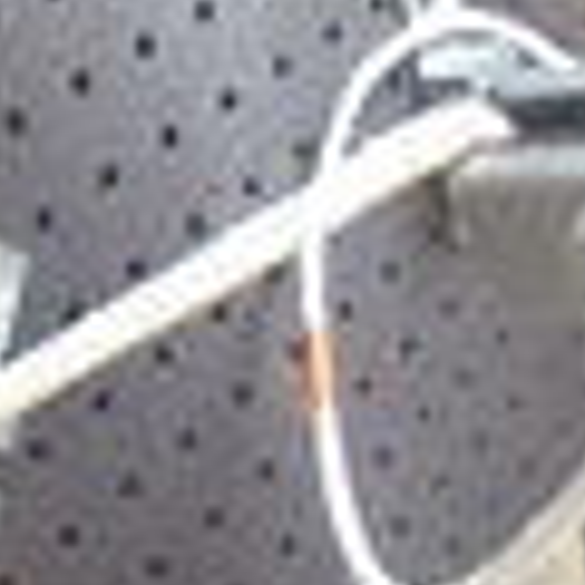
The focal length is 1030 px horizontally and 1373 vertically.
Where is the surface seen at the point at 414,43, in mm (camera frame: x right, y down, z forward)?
(47, -72, 389)

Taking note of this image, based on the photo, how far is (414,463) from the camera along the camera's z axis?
412mm

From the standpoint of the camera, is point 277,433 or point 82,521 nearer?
point 82,521

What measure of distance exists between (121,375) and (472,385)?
164 mm

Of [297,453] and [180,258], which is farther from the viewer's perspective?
[297,453]

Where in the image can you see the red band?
[316,355]

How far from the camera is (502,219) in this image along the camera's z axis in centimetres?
13.0

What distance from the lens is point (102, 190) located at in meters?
0.32

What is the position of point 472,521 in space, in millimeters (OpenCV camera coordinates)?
(77, 75, 435)

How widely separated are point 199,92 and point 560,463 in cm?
23.0

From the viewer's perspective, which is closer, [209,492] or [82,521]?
[82,521]

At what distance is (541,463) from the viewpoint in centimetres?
46.0

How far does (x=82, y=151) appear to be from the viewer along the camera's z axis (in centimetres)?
31.7

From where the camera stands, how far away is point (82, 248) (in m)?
0.32

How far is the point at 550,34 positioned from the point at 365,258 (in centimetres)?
13.1

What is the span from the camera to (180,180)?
0.34m

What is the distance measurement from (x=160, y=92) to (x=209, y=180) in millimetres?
29

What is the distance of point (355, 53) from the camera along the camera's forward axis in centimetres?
37.9
